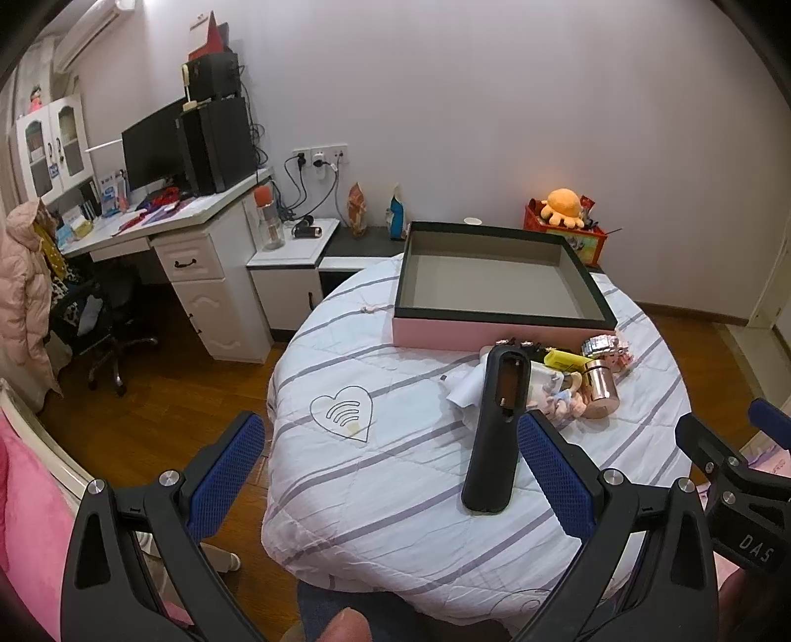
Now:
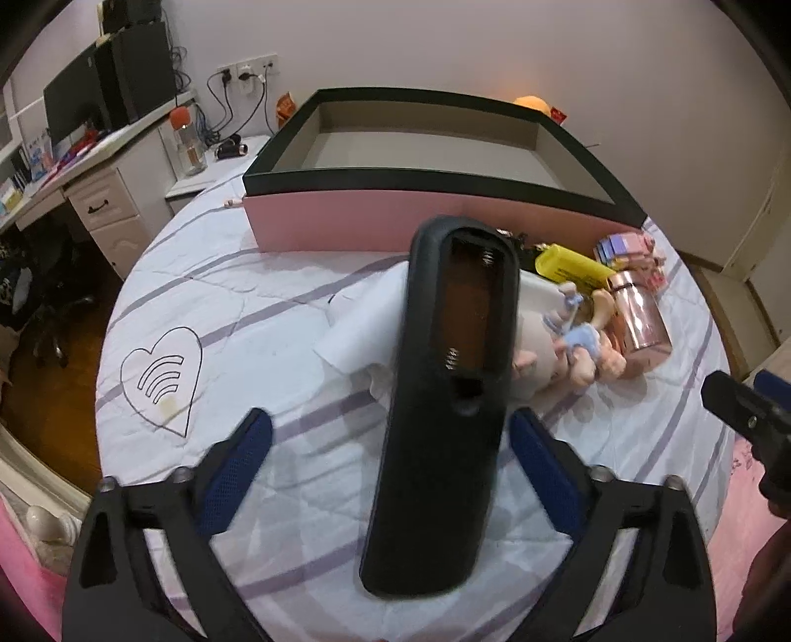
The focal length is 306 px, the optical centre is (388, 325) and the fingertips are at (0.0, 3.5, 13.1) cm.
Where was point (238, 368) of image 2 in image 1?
[395, 409]
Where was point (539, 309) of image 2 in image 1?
[541, 382]
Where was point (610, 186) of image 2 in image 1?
[601, 305]
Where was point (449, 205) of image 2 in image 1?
[502, 330]
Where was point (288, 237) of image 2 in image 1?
[413, 341]
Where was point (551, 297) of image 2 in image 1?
[549, 376]
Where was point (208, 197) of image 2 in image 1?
[342, 300]
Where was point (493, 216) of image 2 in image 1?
[523, 333]
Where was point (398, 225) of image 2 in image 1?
[474, 340]
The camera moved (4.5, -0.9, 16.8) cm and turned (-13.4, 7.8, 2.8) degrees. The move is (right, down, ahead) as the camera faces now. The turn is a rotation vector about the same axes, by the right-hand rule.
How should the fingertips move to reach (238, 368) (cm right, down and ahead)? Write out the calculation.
In image 1: (395, 409)
Lens distortion: too large to triangulate
Depth: about 14.2 cm
Right of the camera: about -7.7 cm
Down from the camera: about 2.2 cm
Offset = (right, down, depth) - fingertips = (-7.7, 2.2, 14.2) - (0.0, 3.5, 13.1) = (-7.7, -1.3, 1.1) cm
Between the fingers? no
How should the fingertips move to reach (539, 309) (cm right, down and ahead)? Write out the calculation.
In image 1: (541, 382)
Lens distortion: too large to triangulate
Depth: about 14.5 cm
Right of the camera: about 7.8 cm
Down from the camera: about -0.8 cm
Offset = (right, down, depth) - fingertips = (7.8, -0.8, 14.5) - (0.0, 3.5, 13.1) = (7.8, -4.3, 1.4) cm
Between the fingers? no
